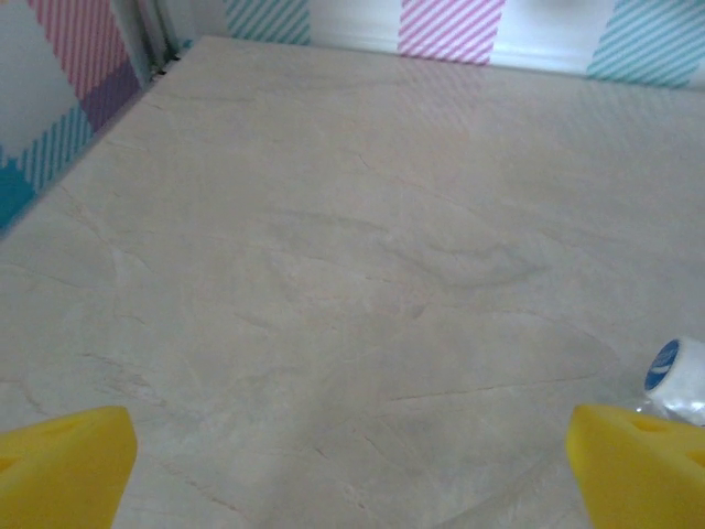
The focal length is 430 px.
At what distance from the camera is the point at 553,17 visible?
14.46 inches

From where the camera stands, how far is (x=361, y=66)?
0.401 metres

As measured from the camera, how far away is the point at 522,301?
23.8 cm

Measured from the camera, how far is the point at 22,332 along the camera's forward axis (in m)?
0.223

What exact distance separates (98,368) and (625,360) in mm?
262

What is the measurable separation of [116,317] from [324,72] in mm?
283

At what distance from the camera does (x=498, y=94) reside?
373mm

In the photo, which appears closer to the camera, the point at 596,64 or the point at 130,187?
the point at 130,187

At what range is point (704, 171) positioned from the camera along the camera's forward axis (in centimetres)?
31.0

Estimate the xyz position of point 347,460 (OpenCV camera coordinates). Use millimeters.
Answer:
(1, 83, 185)

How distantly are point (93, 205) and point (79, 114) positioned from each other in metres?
0.165

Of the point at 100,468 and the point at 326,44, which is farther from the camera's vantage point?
the point at 326,44

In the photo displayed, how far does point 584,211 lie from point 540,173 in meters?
0.042

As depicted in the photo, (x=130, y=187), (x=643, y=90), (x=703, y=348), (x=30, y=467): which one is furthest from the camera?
(x=643, y=90)

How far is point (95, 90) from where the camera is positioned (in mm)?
405

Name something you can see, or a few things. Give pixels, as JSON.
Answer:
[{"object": "blue-capped clear bottle", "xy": [672, 373]}]

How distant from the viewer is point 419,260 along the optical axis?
0.256m

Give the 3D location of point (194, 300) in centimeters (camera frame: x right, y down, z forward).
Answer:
(-8.3, 1.9, 23.7)
